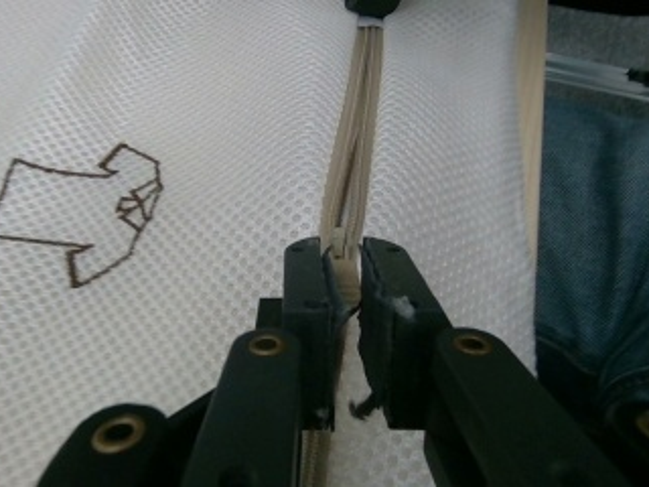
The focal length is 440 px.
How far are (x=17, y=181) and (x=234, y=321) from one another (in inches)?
4.30

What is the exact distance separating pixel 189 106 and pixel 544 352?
0.775 ft

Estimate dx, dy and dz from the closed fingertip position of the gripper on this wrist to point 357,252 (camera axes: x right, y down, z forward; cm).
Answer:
(0.5, -0.5, 1.8)

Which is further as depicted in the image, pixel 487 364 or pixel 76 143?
pixel 76 143

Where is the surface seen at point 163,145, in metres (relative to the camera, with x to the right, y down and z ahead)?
(-0.067, -0.041, 0.180)

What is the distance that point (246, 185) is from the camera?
0.555ft

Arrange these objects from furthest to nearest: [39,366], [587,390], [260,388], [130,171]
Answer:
[587,390], [130,171], [39,366], [260,388]

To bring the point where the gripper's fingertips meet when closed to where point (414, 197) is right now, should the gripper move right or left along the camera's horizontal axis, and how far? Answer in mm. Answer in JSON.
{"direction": "right", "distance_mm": 27}

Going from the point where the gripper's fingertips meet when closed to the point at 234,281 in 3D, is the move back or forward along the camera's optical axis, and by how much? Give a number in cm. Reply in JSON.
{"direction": "forward", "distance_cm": 3.2}

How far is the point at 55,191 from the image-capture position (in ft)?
0.545

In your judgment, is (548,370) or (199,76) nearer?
(199,76)

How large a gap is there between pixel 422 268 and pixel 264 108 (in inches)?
3.90

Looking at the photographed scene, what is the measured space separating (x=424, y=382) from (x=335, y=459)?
0.111ft

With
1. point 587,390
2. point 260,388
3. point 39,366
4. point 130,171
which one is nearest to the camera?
point 260,388

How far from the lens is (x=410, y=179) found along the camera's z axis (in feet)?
0.533

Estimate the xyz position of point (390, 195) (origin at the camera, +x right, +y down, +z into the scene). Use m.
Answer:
(0.023, -0.017, 0.156)

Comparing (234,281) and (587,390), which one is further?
(587,390)

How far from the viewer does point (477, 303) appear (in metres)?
0.145

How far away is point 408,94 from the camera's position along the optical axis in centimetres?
18.6

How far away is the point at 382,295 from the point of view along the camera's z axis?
0.272ft

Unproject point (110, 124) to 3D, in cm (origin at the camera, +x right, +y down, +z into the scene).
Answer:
(-9.1, -5.0, 18.3)

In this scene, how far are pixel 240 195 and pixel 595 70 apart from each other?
1.160 metres

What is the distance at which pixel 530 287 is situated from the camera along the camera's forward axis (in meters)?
0.154

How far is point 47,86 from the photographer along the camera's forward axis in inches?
7.32

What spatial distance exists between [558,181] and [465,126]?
104mm

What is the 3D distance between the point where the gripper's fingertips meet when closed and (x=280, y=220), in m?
0.052

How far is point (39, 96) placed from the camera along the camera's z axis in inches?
7.23
